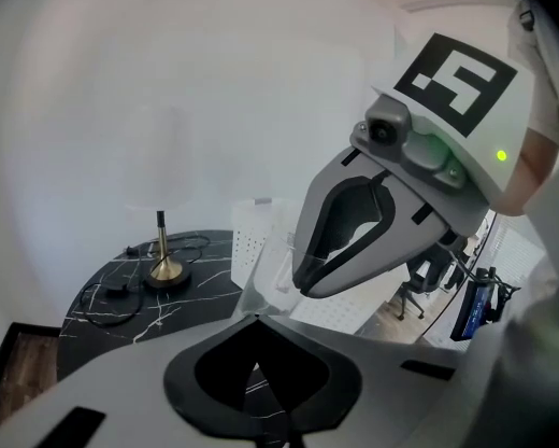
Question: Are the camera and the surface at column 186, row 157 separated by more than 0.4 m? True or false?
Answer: false

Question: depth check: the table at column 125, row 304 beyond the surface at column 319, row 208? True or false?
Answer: true

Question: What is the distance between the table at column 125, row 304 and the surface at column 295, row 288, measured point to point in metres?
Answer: 0.382 m

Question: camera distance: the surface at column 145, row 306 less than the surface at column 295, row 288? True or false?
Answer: false

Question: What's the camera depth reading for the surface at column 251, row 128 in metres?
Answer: 0.608 m

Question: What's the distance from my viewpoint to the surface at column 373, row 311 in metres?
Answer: 0.220 m

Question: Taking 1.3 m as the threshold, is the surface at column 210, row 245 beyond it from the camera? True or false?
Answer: false

